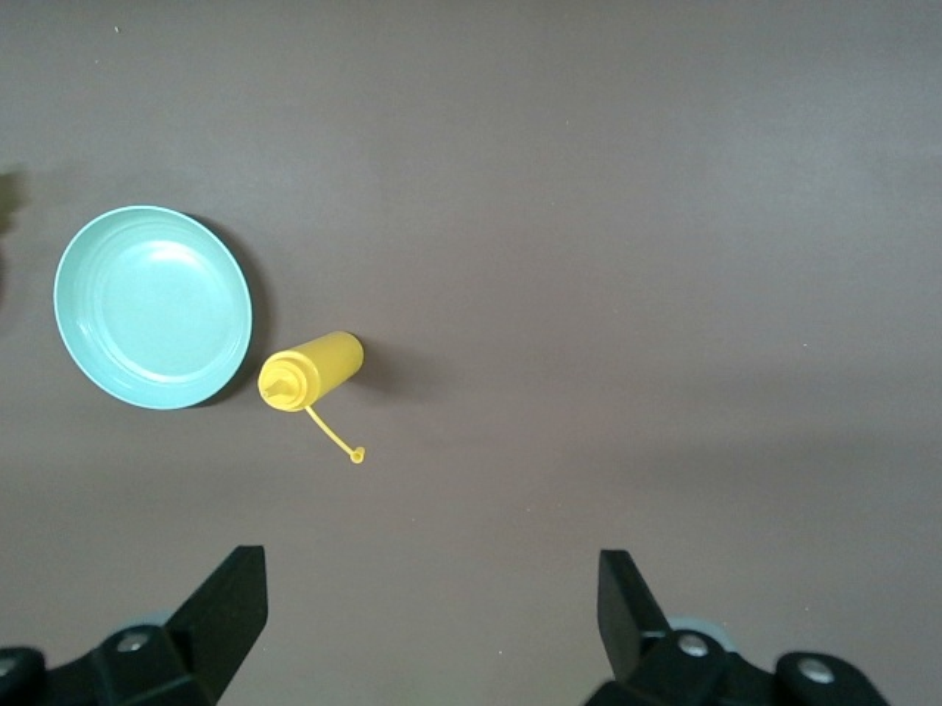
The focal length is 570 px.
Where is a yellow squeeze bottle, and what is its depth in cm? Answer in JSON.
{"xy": [305, 371], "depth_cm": 42.9}
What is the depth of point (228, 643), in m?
0.127
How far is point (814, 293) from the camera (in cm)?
53.5
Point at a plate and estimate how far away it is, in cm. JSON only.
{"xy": [152, 293], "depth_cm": 56.7}
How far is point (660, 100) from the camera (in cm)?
51.4
